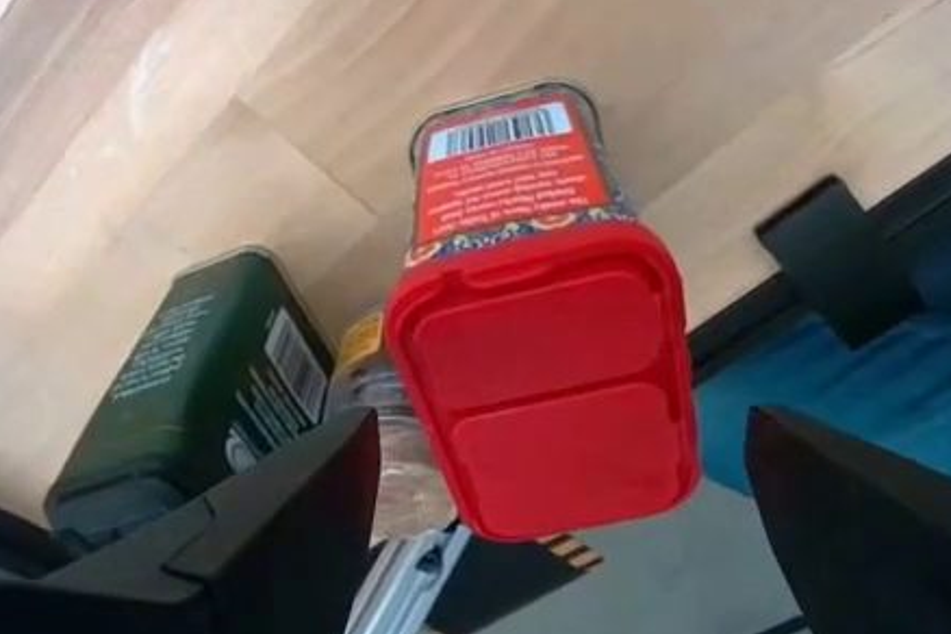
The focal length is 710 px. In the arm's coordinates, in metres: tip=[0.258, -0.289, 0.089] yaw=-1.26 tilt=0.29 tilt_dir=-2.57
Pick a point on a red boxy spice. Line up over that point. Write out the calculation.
Red boxy spice: pixel (539, 387)
Spot straight below the gripper: (542, 391)
Error right in the picture ≈ 0.000 m
Error up in the picture ≈ 0.000 m
Picture right, in the arm's axes = (cos(yaw), sin(yaw)) = (cos(-1.26), sin(-1.26)) = (0.306, -0.952)
Picture up, in the arm's axes = (-sin(yaw), cos(yaw)) = (0.952, 0.306)
Move = error right * picture right + error up * picture up = 0.000 * (0.306, -0.952) + 0.000 * (0.952, 0.306) = (0.000, 0.000) m
Goal = tip + move = (0.258, -0.289) + (0.000, 0.000) = (0.258, -0.289) m
Length of the move = sqrt(0.000^2 + 0.000^2) = 0.000 m
Lined up to begin with (within 0.02 m)? 0.000 < 0.02, so yes
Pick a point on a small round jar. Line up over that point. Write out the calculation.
Small round jar: pixel (363, 352)
Spot straight below the gripper: (542, 391)
Error right in the picture ≈ -0.038 m
Error up in the picture ≈ -0.035 m, ignoring height (the point only appears above the landing spot because of the viewpoint)
Picture right, in the arm's axes = (cos(yaw), sin(yaw)) = (cos(-1.26), sin(-1.26)) = (0.306, -0.952)
Picture up, in the arm's axes = (-sin(yaw), cos(yaw)) = (0.952, 0.306)
Move = error right * picture right + error up * picture up = -0.038 * (0.306, -0.952) + (-0.035) * (0.952, 0.306) = (-0.045, 0.025) m
Goal = tip + move = (0.258, -0.289) + (-0.045, 0.025) = (0.213, -0.264) m
Length of the move = sqrt((-0.045)^2 + 0.025^2) = 0.051 m
Lined up to begin with (within 0.02 m)? 0.051 >= 0.02, so no
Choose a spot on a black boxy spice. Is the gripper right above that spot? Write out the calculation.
Black boxy spice: pixel (200, 420)
Spot straight below the gripper: (542, 391)
Error right in the picture ≈ -0.067 m
Error up in the picture ≈ -0.023 m
Picture right, in the arm's axes = (cos(yaw), sin(yaw)) = (cos(-1.26), sin(-1.26)) = (0.306, -0.952)
Picture up, in the arm's axes = (-sin(yaw), cos(yaw)) = (0.952, 0.306)
Move = error right * picture right + error up * picture up = -0.067 * (0.306, -0.952) + (-0.023) * (0.952, 0.306) = (-0.042, 0.057) m
Goal = tip + move = (0.258, -0.289) + (-0.042, 0.057) = (0.216, -0.232) m
Length of the move = sqrt((-0.042)^2 + 0.057^2) = 0.071 m
Lined up (within 0.02 m)? 0.071 >= 0.02, so no
